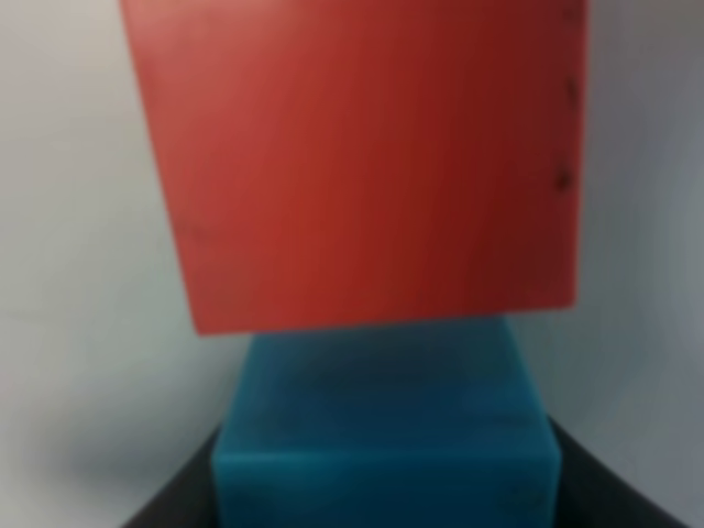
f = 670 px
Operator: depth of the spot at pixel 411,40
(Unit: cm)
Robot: 7.0 centimeters
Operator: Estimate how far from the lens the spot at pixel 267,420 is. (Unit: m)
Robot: 0.090 meters
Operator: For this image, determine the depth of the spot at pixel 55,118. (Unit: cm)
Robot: 10.7 centimeters
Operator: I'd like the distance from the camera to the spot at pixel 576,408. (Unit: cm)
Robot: 12.6 centimeters
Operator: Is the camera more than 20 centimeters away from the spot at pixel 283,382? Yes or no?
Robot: no
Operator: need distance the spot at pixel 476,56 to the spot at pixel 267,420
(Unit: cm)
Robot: 5.3 centimeters
